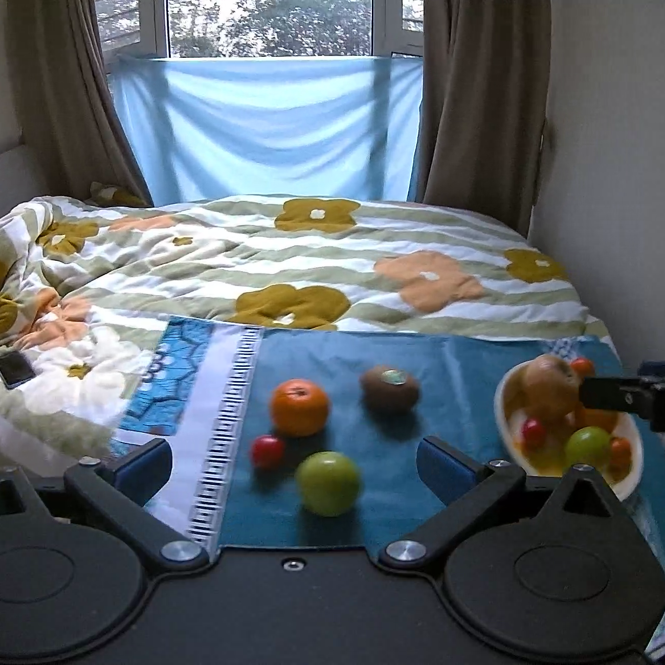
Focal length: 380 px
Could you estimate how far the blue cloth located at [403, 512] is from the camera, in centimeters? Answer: Around 30.4 centimeters
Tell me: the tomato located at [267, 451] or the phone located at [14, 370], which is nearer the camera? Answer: The tomato
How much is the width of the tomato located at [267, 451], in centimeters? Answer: Around 3.1 centimeters
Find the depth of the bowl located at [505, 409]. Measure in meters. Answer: Around 0.365 meters
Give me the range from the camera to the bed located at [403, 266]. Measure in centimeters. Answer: Around 97.3 centimeters
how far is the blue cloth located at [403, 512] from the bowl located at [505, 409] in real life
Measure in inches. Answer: Around 6.5 inches
